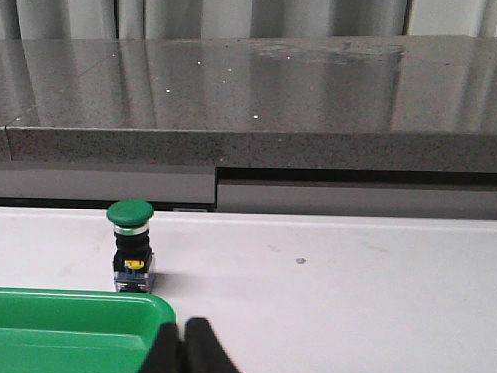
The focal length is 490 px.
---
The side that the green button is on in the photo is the left.
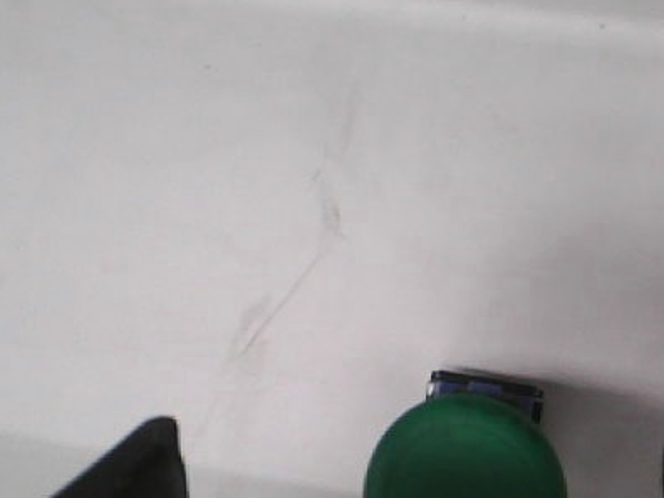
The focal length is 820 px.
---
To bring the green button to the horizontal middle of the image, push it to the left.
